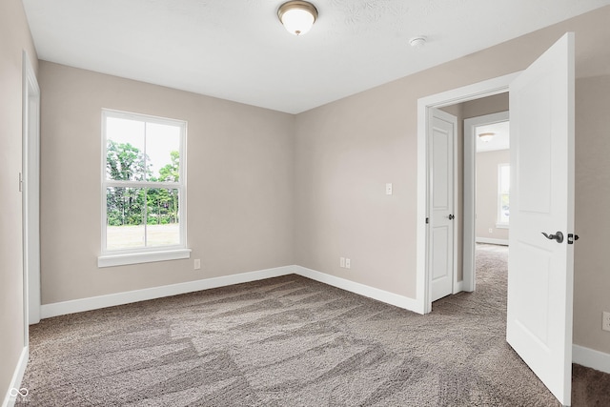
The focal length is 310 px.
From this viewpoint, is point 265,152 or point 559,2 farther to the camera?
point 265,152

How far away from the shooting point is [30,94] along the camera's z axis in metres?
2.82

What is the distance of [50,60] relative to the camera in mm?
2988

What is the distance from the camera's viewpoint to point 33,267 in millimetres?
2896

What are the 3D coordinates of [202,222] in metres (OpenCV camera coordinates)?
(-1.31, 0.24, 3.99)

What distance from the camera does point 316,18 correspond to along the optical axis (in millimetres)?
2268

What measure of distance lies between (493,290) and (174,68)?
15.0ft

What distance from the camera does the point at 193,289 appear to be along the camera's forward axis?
12.8 feet

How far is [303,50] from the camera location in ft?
9.14

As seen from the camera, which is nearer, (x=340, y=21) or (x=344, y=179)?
(x=340, y=21)

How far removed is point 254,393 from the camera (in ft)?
6.20

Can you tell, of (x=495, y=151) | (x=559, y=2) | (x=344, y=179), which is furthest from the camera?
(x=495, y=151)

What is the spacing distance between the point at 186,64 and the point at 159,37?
1.65ft

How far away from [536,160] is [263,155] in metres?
3.32

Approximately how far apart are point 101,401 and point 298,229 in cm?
333

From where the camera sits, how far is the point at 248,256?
174 inches

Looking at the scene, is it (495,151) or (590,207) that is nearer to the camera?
(590,207)

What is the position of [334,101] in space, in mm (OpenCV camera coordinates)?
(394, -1384, 4227)

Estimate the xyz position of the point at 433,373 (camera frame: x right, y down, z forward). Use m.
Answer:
(0.87, 1.15, 2.11)

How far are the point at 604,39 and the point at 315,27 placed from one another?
6.55 ft

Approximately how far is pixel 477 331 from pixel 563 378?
41.5 inches

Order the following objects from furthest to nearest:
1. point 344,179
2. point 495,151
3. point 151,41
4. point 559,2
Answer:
point 495,151 → point 344,179 → point 151,41 → point 559,2

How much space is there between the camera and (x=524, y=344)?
7.26 ft
